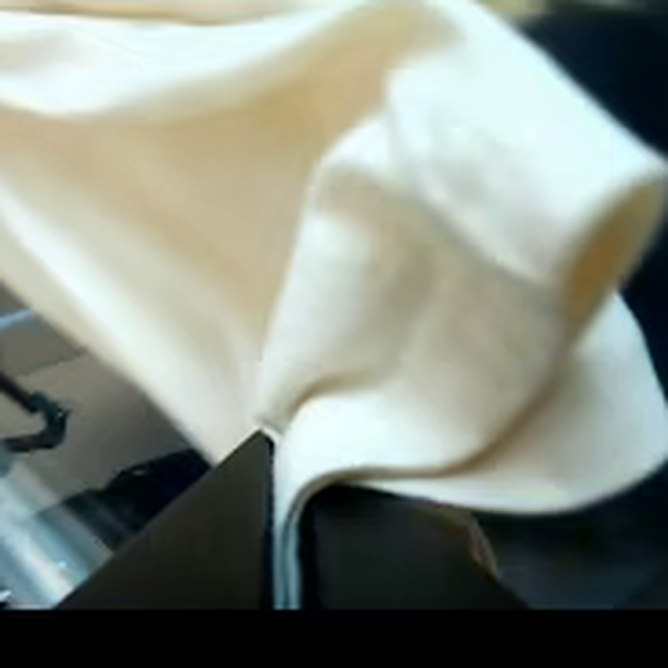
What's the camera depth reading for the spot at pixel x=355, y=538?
4.5 inches.
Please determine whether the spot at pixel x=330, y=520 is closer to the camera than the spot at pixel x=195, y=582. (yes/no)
No.
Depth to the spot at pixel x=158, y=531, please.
4.6 inches.
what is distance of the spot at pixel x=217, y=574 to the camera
4.1 inches.
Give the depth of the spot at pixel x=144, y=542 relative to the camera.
4.4 inches.
